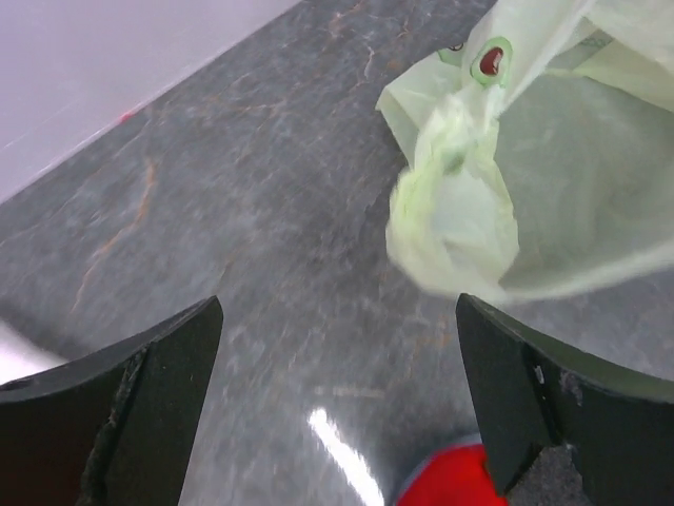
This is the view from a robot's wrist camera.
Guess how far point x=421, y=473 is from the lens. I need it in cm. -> 32.8 centimeters or so.
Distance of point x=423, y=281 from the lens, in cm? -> Point x=423, y=281 sits about 23.5 centimeters away.
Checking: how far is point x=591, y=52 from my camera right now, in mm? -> Looks like 439 millimeters.
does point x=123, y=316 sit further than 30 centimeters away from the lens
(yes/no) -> yes
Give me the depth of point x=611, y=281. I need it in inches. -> Its depth is about 15.9 inches.
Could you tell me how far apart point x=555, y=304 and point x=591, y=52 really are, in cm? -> 27.5 centimeters or so.
